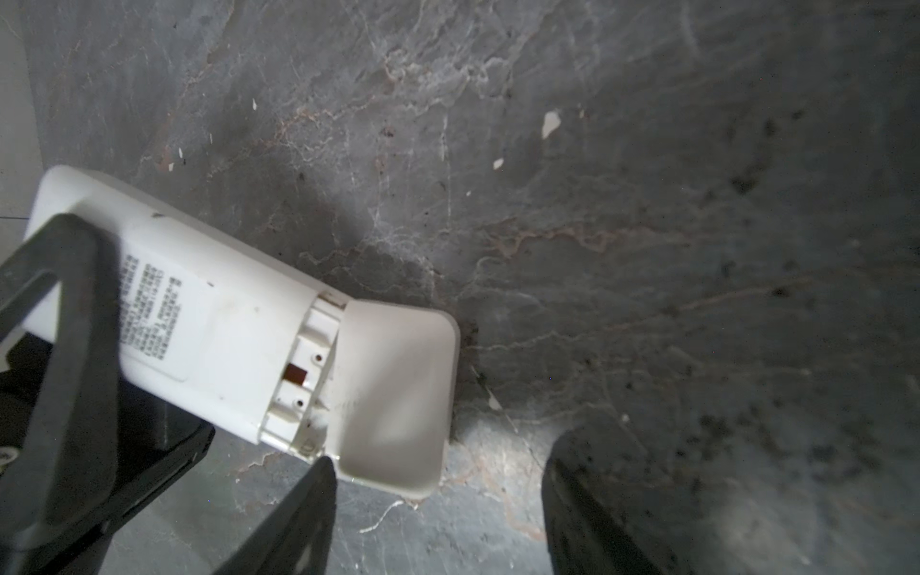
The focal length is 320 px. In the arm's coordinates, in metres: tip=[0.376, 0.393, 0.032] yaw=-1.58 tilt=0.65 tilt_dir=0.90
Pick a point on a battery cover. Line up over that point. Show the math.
Battery cover: pixel (398, 388)
Where the gripper would land: (437, 471)
Offset right in the image: about -0.012 m
Offset up in the image: about 0.022 m
Image right, in the arm's axes = (cos(yaw), sin(yaw)) = (cos(-1.58), sin(-1.58)) = (-0.009, -1.000)
Image up, in the arm's axes = (-sin(yaw), cos(yaw)) = (1.000, -0.009)
Move = offset right * image right + offset up * image up = -0.012 * (-0.009, -1.000) + 0.022 * (1.000, -0.009) = (0.022, 0.012) m
Target = tip + move = (0.376, 0.393) + (0.022, 0.012) = (0.398, 0.405) m
Length of the move = sqrt(0.022^2 + 0.012^2) = 0.025 m
Lined up before moving (within 0.02 m)? 0.025 >= 0.02, so no
